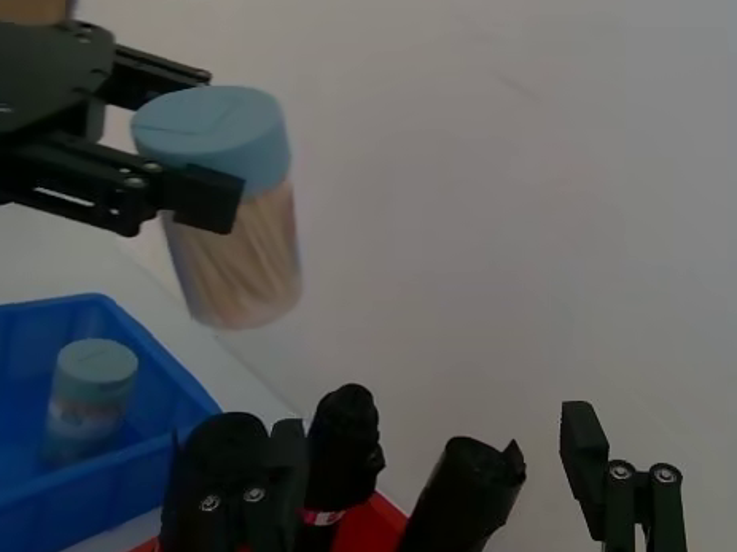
(1) From the camera, how far is pixel (530, 233)? In centimetres, please.
Solution: 43.7
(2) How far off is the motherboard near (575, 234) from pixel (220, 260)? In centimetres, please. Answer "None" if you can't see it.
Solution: None
(3) Pixel (600, 19) vs pixel (381, 129), which is nearer the lens?
Solution: pixel (600, 19)
